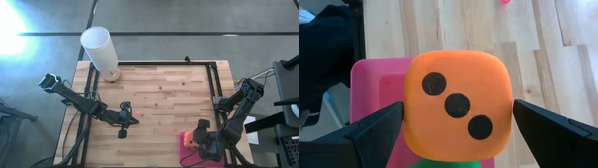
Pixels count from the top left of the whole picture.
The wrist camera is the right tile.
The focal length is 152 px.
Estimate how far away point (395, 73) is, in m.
0.270
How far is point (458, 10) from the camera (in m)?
0.284
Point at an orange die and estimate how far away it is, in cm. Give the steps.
Location: (457, 108)
Edges: (404, 105), (511, 105)
Span in the image = 511 - 404 = 107 px
Physical span ≈ 7.4 cm
Depth = focal length * physical span / span in the image = 152 * 7.4 / 107 = 10.5 cm
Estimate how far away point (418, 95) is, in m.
0.103
